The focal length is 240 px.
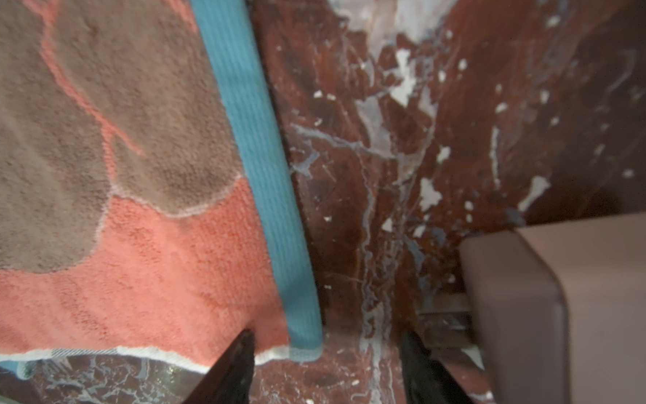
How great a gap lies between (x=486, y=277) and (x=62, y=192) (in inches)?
5.80

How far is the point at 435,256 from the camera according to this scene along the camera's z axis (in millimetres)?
81

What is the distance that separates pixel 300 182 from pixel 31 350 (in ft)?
0.62

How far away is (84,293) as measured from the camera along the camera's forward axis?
11.7cm

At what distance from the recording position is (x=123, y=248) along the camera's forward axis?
0.10m

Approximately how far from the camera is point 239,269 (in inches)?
3.70

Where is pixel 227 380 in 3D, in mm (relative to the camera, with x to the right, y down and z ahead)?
(-27, 48, 70)

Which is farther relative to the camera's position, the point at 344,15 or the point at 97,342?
the point at 97,342

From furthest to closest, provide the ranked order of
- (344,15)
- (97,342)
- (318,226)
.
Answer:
1. (97,342)
2. (318,226)
3. (344,15)

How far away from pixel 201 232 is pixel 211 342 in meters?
0.05

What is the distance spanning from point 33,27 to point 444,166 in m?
0.13

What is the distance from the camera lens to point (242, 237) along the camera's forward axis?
0.292 feet

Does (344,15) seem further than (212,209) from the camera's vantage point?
No

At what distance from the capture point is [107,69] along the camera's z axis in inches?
3.18

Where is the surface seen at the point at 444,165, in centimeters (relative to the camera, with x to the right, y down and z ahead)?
(3.5, -1.0, 7.1)

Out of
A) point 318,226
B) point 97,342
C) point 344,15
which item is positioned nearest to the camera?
point 344,15

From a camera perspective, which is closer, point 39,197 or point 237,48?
point 237,48

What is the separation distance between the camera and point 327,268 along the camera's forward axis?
0.09 meters

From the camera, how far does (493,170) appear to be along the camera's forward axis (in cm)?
7.0

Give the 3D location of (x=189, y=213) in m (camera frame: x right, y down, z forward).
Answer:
(-0.048, 0.004, 0.090)

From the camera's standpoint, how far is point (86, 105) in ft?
0.28

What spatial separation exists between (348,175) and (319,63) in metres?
0.03

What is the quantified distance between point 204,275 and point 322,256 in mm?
48
